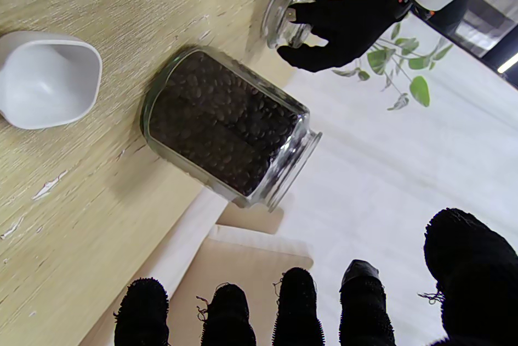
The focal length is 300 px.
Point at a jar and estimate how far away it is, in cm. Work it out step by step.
Pixel: (225, 125)
Opposite edges: (154, 80), (298, 173)
Size in pixels = √((298 - 154)² + (173 - 80)²) = 171 px
True size ≈ 14.3 cm
Distance = focal length · true size / size in pixels = 300 · 14.3 / 171 = 25.1 cm
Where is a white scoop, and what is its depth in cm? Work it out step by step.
Pixel: (40, 85)
Opposite edges: (17, 126), (30, 31)
Size in pixels = √((30 - 17)² + (126 - 31)²) = 96 px
True size ≈ 4.1 cm
Distance = focal length · true size / size in pixels = 300 · 4.1 / 96 = 12.8 cm
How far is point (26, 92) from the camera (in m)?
0.13
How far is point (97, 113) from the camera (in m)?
0.21
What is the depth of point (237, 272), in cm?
57.2
